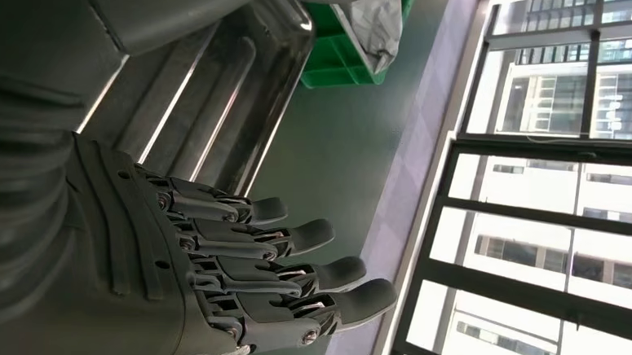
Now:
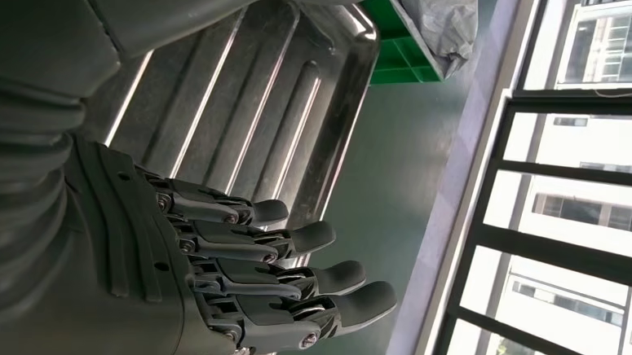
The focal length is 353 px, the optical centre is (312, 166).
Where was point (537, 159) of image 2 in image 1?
[480, 198]
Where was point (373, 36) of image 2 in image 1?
[308, 27]
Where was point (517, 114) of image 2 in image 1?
[461, 155]
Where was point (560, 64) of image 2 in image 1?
[498, 115]
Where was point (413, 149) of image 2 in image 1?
[353, 159]
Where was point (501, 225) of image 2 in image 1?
[446, 260]
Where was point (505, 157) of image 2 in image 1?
[450, 194]
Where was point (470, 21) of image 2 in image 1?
[395, 19]
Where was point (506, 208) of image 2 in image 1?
[451, 244]
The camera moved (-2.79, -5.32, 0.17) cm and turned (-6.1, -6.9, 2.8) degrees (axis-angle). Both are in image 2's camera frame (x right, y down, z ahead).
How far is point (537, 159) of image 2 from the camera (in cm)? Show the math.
Same point in image 1: (480, 198)
Lens distortion: small
With the camera's turn undone = (480, 198) rotated by (6.1, 6.9, -2.8) degrees = (536, 151)
Shift in y = 151 − 159 = -8 px, too small to triangulate
Depth ≈ 266.9 cm
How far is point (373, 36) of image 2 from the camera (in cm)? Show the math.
Same point in image 1: (308, 27)
Lens distortion: small
With the camera's turn undone = (308, 27) rotated by (6.1, 6.9, -2.8) degrees = (343, -20)
Shift in y = -20 − 36 = -56 px
Pixels from centre = -20 − 166 = -186 px
Depth = (focal length × move down − pixels from centre × move ahead) / shift = (353 × (-5.32) − (-186) × 0.17) / (-56) = (-1877.96 − (-31.62)) / (-56) = -1846.34 / (-56) = 33.0 cm
